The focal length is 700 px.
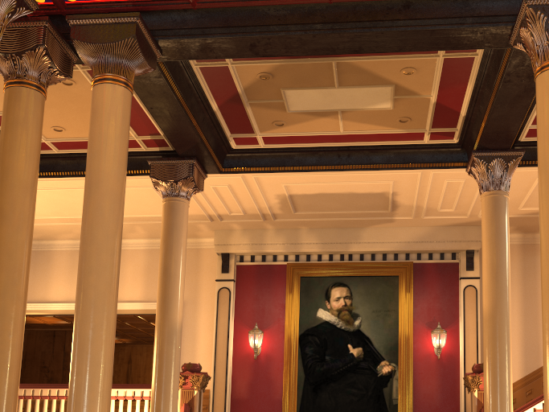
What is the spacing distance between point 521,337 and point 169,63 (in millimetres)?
9122

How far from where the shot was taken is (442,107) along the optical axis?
8.70 meters

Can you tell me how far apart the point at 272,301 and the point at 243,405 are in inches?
84.5

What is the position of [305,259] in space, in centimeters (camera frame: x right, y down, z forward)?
(64, 109, 1423)

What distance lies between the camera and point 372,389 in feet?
43.1

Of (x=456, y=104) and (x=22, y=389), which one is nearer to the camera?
(x=456, y=104)

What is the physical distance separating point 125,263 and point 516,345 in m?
8.23

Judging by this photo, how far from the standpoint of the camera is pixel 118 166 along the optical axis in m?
6.41

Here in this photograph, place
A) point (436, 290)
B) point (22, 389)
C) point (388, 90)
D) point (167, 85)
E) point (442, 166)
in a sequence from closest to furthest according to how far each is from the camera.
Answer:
point (167, 85), point (388, 90), point (442, 166), point (22, 389), point (436, 290)

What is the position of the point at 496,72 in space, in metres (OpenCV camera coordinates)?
(2.30, -1.37, 7.52)

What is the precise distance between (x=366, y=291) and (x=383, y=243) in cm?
101

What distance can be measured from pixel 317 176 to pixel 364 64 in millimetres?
3629

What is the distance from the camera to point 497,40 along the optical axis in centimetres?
674

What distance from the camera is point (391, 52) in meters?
7.01

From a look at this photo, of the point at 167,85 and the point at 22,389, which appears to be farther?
the point at 22,389

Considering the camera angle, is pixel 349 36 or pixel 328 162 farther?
pixel 328 162

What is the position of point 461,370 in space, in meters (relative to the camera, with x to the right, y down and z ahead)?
(3.64, 3.12, 12.92)

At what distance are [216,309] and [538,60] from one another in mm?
9182

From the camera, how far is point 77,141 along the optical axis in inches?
392

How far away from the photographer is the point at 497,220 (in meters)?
8.88

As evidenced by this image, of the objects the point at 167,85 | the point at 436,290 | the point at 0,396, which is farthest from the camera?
the point at 436,290

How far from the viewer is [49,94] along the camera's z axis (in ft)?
28.8

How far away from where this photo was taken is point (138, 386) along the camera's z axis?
33.6 feet
